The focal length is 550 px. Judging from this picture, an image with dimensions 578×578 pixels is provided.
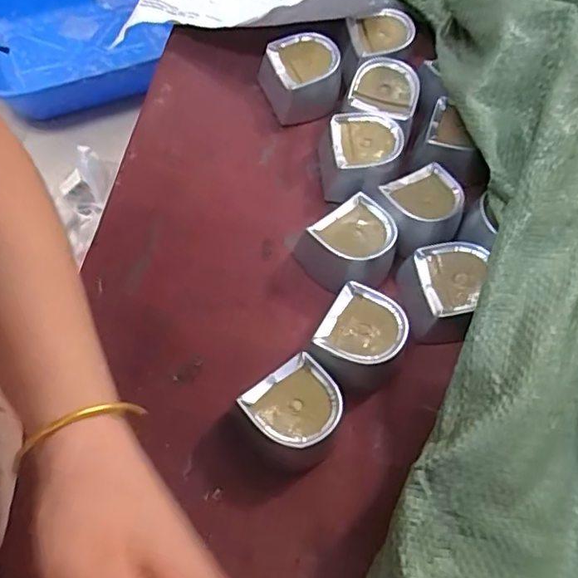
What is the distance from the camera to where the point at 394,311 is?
0.38 meters

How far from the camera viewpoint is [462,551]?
0.974ft

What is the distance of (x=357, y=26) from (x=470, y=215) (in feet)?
0.70

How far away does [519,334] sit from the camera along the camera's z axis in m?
0.33

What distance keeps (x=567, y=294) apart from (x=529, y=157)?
0.09 metres

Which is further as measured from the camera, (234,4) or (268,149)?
(234,4)

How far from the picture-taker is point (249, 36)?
20.56 inches

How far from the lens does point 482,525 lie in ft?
0.98

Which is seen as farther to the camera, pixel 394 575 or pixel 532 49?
pixel 532 49

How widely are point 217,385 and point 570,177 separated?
26.1 centimetres

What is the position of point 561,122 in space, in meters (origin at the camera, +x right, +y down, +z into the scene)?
(0.166, -0.101, 0.353)

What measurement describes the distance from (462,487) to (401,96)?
32.5 cm

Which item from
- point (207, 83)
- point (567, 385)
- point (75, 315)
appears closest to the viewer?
point (75, 315)

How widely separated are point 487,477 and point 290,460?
12.1 cm

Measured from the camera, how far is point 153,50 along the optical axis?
149.4 centimetres

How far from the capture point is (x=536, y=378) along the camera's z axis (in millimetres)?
308

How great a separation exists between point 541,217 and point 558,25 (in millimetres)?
140

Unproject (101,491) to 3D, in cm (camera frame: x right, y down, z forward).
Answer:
(-6.8, 7.3, 19.3)

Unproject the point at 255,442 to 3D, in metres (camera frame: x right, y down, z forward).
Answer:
(-0.023, 0.103, 0.362)

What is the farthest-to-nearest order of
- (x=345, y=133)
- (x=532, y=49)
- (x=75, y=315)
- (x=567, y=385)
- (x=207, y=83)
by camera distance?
(x=207, y=83)
(x=345, y=133)
(x=532, y=49)
(x=567, y=385)
(x=75, y=315)

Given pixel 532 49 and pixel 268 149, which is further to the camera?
pixel 268 149

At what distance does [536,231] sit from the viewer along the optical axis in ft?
1.14

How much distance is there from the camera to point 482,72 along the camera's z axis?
39.4 cm
